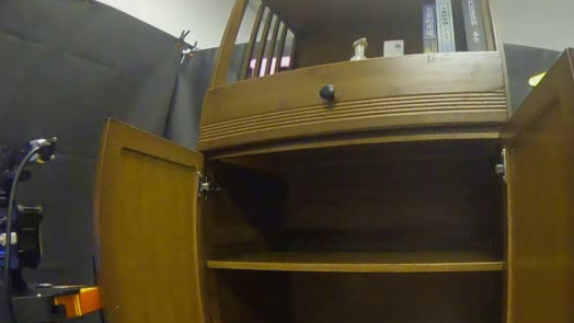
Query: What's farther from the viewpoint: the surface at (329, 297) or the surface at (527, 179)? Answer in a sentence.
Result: The farther one is the surface at (329, 297).
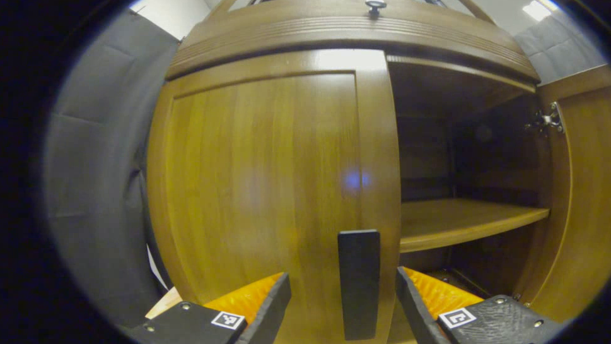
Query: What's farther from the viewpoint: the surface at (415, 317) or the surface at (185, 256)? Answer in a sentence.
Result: The farther one is the surface at (185, 256).
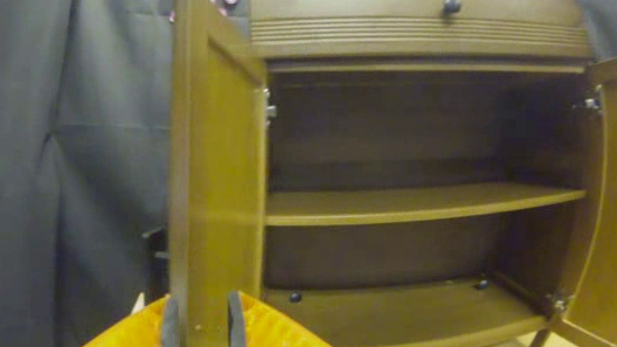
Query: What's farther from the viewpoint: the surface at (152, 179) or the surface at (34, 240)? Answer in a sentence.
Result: The farther one is the surface at (152, 179).
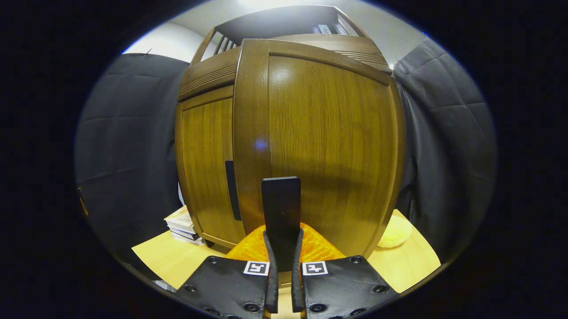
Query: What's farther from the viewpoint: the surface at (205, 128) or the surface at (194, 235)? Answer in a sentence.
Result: The farther one is the surface at (194, 235).
